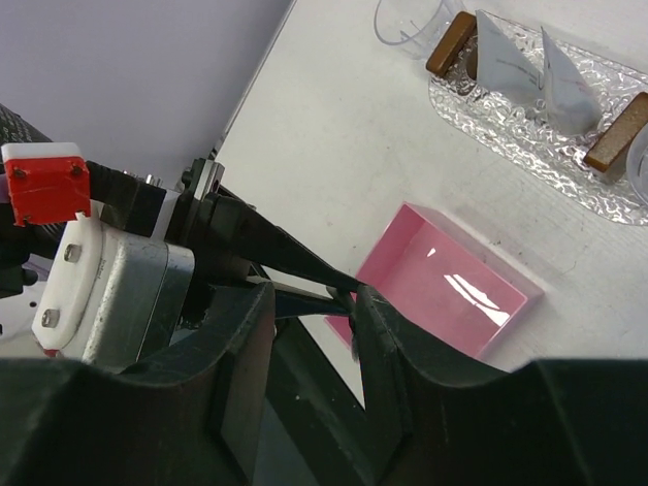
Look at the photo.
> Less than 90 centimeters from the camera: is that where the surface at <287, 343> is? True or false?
True.
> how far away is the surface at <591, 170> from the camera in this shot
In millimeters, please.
About 371 millimeters.
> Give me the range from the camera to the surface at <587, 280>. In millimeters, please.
The depth is 374 millimeters.
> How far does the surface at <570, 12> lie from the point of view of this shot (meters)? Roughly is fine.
Depth: 0.39 meters.
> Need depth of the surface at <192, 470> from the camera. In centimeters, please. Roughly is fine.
That's 6 centimeters.
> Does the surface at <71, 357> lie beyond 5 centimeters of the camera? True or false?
True.
